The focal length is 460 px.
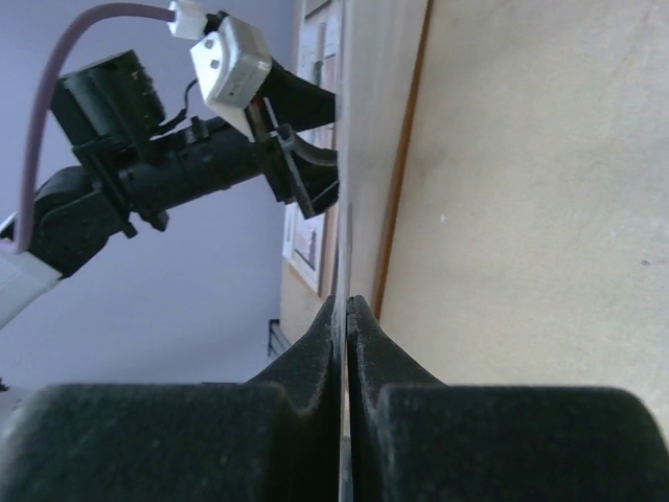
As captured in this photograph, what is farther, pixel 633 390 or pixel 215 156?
pixel 215 156

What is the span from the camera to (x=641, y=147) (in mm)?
182

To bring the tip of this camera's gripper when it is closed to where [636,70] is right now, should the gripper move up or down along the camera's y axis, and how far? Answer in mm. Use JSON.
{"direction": "up", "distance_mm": 93}

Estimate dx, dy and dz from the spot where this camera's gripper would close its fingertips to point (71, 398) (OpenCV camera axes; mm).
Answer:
(-23, -7, -115)

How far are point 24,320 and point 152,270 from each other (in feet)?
0.65

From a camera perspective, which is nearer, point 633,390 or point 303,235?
point 633,390

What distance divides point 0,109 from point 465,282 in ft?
2.31

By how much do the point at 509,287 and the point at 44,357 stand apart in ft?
2.45

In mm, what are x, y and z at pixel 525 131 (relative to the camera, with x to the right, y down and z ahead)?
(105, -66, 246)

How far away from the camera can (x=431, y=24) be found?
341 millimetres

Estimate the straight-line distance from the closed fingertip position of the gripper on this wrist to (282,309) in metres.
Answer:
0.64

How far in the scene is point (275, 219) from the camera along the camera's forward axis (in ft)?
2.66

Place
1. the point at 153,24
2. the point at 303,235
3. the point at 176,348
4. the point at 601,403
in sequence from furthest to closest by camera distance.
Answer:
the point at 176,348 > the point at 153,24 > the point at 303,235 > the point at 601,403

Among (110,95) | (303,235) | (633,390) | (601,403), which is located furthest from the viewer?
(303,235)

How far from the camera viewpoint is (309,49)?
0.63m

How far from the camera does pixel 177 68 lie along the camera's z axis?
723 mm

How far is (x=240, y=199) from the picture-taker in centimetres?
78.4

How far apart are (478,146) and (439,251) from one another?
7.9cm

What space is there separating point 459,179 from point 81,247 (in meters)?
0.29

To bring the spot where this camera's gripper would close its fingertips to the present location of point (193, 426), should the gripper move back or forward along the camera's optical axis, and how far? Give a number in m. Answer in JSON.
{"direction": "back", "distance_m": 0.117}

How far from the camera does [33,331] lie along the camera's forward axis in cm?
71.5

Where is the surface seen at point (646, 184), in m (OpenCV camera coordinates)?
(0.128, -0.027, 0.180)

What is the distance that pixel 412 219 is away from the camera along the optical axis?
36.3 centimetres

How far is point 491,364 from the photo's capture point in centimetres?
26.9

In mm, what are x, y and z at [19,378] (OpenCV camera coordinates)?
(-495, 200, 720)

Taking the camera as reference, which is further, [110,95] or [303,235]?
[303,235]

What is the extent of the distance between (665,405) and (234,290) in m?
0.71
